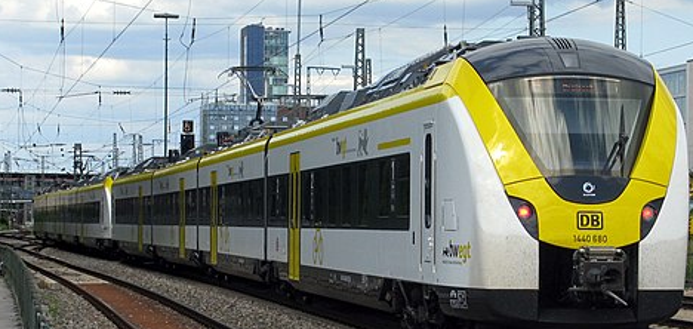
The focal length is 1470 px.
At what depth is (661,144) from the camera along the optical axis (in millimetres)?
16124

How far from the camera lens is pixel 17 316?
2580 cm

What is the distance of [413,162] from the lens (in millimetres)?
17801

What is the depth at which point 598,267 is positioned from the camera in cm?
1543

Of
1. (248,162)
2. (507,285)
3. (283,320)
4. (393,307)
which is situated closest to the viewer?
(507,285)

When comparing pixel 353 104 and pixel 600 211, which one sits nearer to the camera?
pixel 600 211

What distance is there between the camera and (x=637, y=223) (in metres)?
15.7

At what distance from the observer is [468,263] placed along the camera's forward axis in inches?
618

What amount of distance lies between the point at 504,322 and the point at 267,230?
12812 mm

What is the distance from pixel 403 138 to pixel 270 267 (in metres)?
10.2

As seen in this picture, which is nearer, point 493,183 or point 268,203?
point 493,183

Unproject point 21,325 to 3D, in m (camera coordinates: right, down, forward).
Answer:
(-5.06, 2.50, 23.04)

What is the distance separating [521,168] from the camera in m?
15.6

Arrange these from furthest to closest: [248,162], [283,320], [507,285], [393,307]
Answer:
[248,162]
[283,320]
[393,307]
[507,285]

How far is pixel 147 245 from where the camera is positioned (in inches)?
1919

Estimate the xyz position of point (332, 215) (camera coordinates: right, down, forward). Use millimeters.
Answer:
(-212, 771, 22237)

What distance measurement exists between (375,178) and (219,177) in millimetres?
15195

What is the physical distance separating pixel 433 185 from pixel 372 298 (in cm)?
378

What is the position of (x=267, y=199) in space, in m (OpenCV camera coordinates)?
(-1.51, 0.66, 28.08)

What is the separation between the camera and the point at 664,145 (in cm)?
1614

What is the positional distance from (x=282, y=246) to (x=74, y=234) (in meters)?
45.9

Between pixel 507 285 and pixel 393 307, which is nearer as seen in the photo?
pixel 507 285

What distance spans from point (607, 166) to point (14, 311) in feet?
48.2
